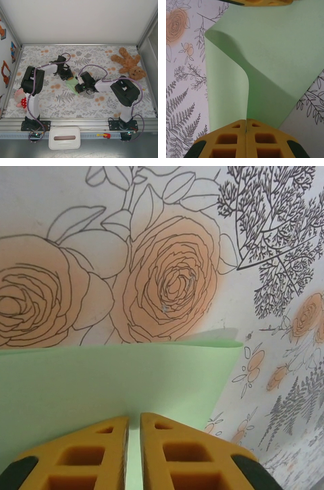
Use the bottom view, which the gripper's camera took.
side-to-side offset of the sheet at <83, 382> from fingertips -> 1.4 cm to the left to line up with the sheet at <83, 382>.
